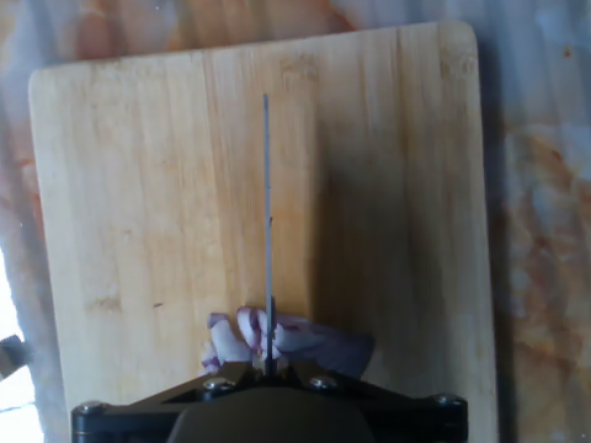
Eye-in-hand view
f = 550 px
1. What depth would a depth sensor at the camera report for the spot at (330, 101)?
The range from the camera to the spot at (330, 101) is 28.4 cm.
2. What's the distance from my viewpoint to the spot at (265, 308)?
From where the picture was taken, the spot at (265, 308) is about 29.6 cm away.
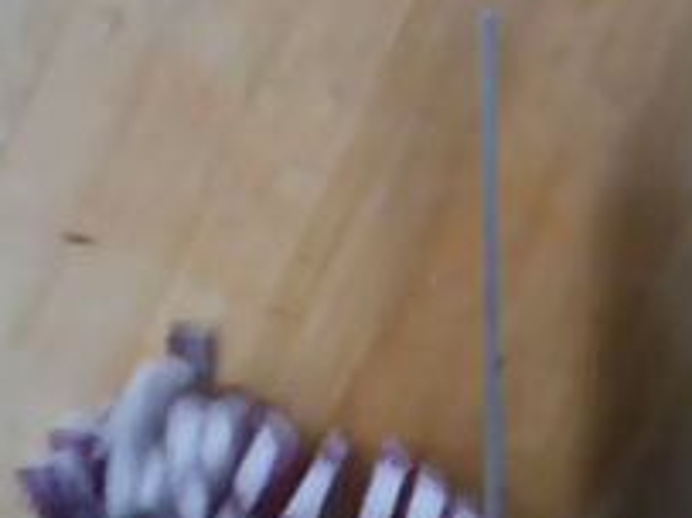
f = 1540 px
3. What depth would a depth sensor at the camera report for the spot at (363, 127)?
The range from the camera to the spot at (363, 127) is 29.6 cm.
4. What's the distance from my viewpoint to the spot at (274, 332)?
From where the picture was taken, the spot at (274, 332) is about 29.8 cm away.
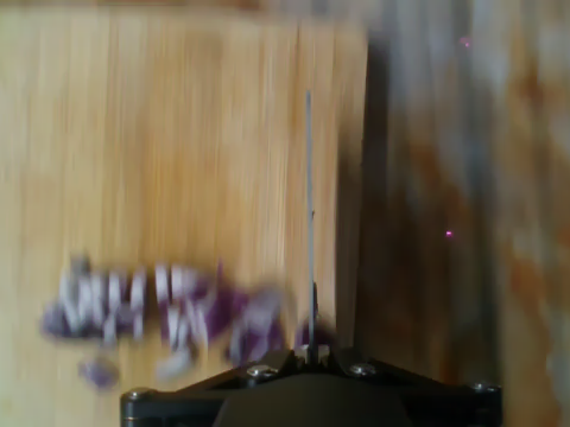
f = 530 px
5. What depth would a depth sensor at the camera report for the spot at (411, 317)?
The range from the camera to the spot at (411, 317) is 30.5 cm.
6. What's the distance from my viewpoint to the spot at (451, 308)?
From where the picture was taken, the spot at (451, 308) is about 30.5 cm away.
